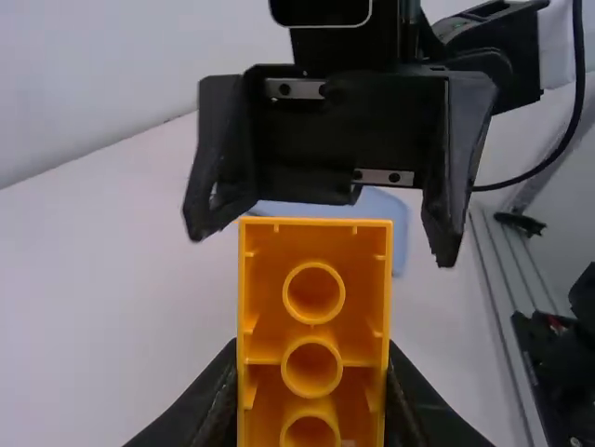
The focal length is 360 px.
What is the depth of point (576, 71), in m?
0.22
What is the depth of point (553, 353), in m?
0.43
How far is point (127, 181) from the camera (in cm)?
53.4
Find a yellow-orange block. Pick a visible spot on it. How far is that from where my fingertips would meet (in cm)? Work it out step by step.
Where the fingertips would meet: pixel (307, 359), depth ≈ 9.5 cm
Yellow-orange block: pixel (314, 309), depth ≈ 7.6 cm
Forward = object depth - fingertip depth = 7.6 - 9.5 = -1.9 cm
Right of the fingertips ≈ 0.1 cm
Down from the fingertips ≈ -1.7 cm
Distance = √(forward² + right² + down²) = √((-1.9)² + 0.1² + (-1.7)²) = 2.6 cm
